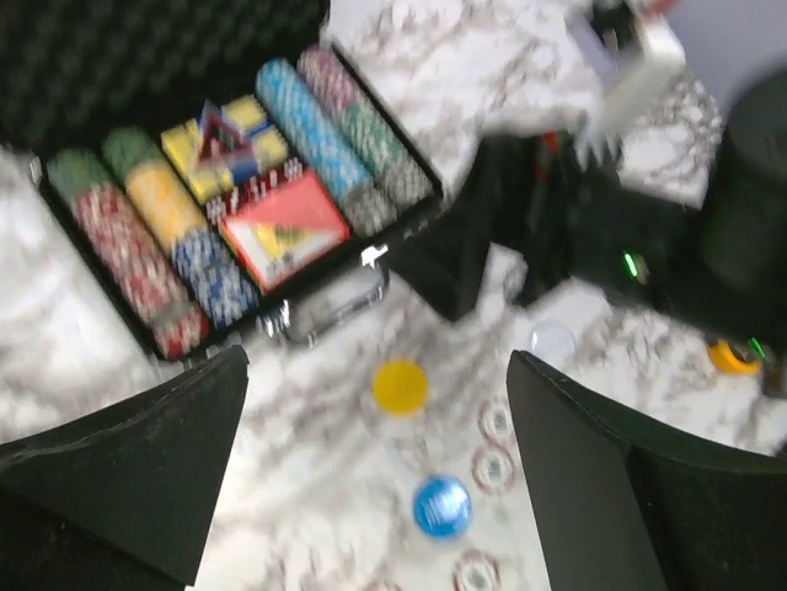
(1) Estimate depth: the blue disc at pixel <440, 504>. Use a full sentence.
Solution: The camera is separated from the blue disc at pixel <440, 504> by 413 millimeters.
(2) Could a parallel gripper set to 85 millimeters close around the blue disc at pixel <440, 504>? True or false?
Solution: true
